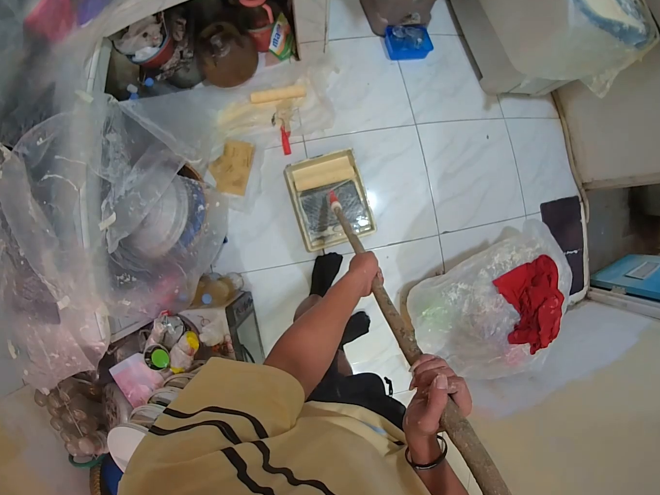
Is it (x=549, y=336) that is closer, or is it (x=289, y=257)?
(x=549, y=336)

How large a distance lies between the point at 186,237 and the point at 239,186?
1.291 ft

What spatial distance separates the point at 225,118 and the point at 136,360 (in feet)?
3.33

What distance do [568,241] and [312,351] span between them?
1.52m

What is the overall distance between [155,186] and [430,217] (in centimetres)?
104.8

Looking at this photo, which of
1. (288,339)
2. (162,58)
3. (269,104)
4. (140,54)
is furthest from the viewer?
(269,104)

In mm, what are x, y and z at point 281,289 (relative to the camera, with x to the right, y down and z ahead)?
(-198, 173, 1197)

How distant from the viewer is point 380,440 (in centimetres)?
39.0

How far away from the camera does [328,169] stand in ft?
3.71

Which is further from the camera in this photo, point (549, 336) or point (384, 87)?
point (384, 87)

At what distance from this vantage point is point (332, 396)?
0.45m

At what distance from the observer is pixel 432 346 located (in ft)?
3.20

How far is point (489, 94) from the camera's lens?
1153 mm

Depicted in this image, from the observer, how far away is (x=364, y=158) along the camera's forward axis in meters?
1.19

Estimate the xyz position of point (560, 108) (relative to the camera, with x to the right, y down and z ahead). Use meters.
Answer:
(1.236, -0.725, 1.110)

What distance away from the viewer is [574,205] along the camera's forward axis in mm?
1206

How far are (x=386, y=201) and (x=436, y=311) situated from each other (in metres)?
0.50

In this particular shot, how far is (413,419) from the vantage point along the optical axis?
29.6cm

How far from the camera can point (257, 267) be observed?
118.7 centimetres

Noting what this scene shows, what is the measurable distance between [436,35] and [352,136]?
0.71 m

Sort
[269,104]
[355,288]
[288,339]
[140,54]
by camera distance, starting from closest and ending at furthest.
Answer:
[288,339]
[355,288]
[140,54]
[269,104]

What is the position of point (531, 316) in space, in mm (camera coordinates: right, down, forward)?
(637, 230, 774)
